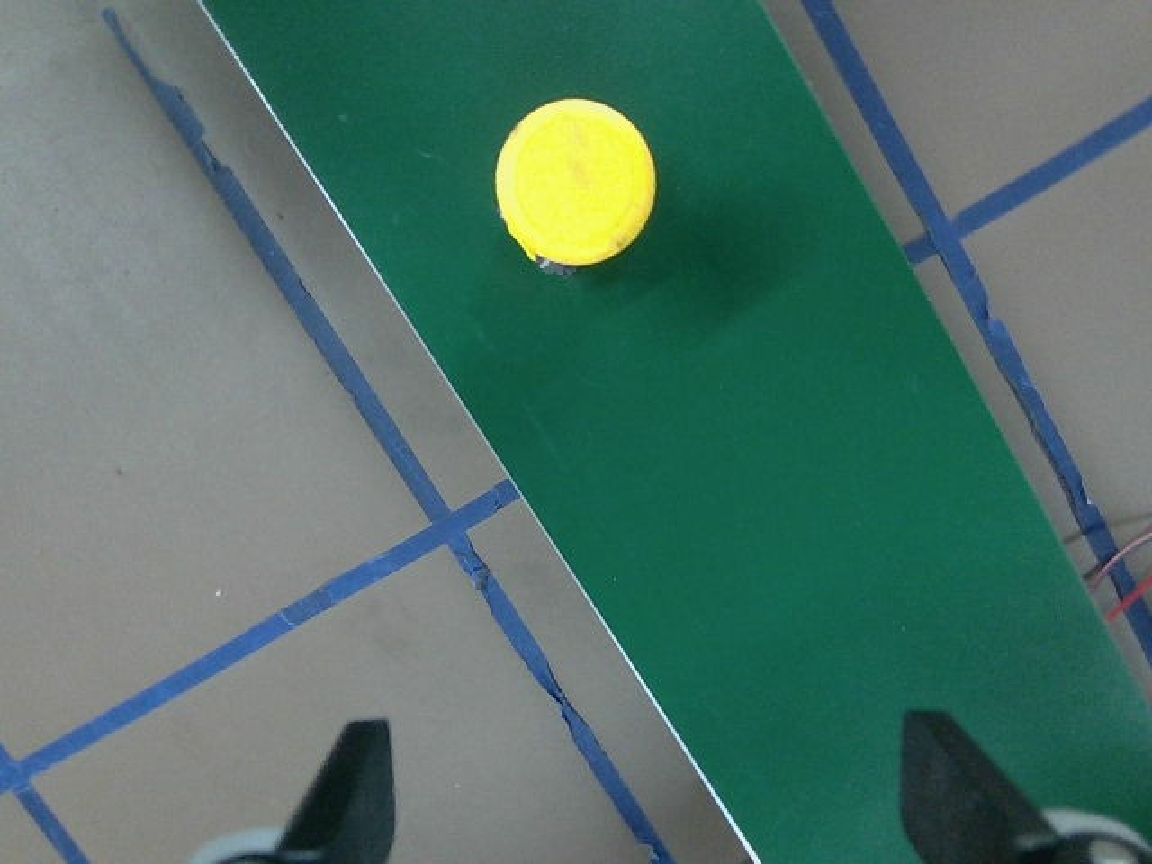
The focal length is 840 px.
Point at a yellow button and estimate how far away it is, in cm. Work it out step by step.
Pixel: (573, 166)
Edge pixels: (575, 99), (575, 265)
Size in the image = 265 - 99 = 166 px
Real size: about 4.0 cm
Depth = focal length * real size / size in the image = 840 * 4.0 / 166 = 20.2 cm
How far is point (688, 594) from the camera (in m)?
0.290
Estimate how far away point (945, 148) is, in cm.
33.4
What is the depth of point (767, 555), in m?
0.289
